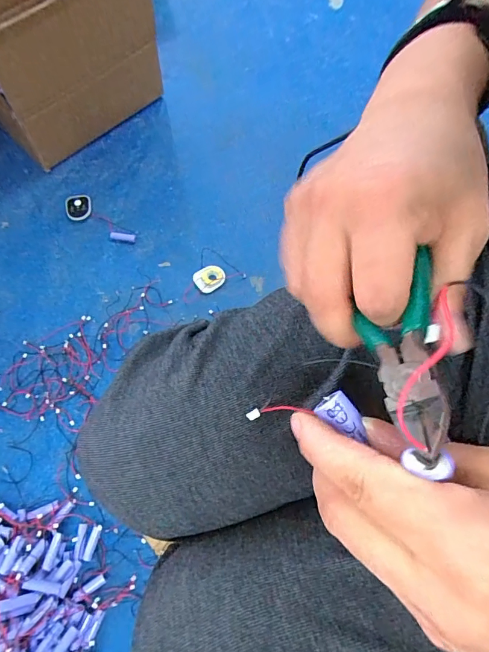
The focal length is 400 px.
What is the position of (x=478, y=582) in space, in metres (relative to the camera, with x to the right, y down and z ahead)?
(0.059, 0.066, 0.104)

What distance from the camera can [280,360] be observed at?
0.244 m

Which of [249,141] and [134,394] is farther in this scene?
[249,141]

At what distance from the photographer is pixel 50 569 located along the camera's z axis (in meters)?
0.540

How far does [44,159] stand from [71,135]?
7.8cm

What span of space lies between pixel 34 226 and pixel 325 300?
0.808m

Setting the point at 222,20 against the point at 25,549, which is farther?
the point at 222,20

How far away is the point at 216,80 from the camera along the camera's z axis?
1.009 m

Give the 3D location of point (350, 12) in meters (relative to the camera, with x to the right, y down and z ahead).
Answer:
(0.270, -0.822, 1.144)

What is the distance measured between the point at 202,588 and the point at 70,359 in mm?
569

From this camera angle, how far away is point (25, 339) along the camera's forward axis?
709 mm

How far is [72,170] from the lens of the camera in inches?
34.03

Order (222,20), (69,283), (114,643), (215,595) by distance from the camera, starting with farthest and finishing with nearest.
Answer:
(222,20)
(69,283)
(114,643)
(215,595)

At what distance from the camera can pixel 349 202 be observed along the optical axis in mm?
155

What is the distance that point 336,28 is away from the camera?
111.9 cm

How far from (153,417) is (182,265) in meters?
0.604

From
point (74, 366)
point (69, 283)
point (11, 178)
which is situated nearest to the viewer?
point (74, 366)

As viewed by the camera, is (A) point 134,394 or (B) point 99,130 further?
(B) point 99,130

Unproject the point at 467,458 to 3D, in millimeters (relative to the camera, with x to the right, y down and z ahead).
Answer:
(75, 46, 141)

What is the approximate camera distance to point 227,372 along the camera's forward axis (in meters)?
0.237

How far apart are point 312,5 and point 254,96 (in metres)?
0.375

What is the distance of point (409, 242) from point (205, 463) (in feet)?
0.487

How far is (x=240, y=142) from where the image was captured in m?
0.941
